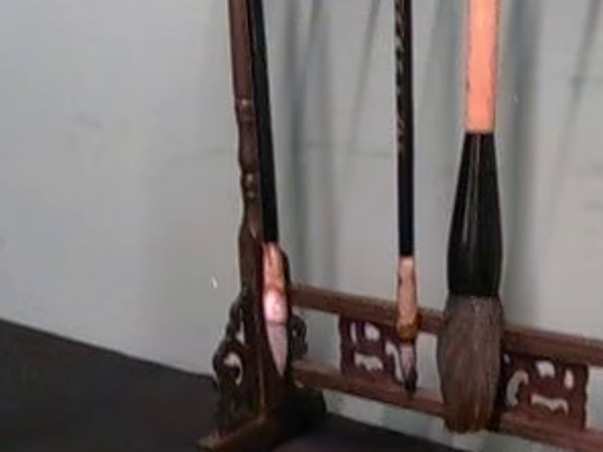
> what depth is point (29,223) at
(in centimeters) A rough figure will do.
Roughly 74 centimeters.
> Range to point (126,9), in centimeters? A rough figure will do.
Roughly 60 centimeters.
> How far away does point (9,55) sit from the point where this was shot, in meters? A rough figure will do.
Roughly 0.70 meters.
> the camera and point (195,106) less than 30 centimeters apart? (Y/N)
N.
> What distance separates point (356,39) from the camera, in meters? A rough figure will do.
Roughly 0.47 meters.
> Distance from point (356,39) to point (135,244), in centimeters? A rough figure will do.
Roughly 27 centimeters.
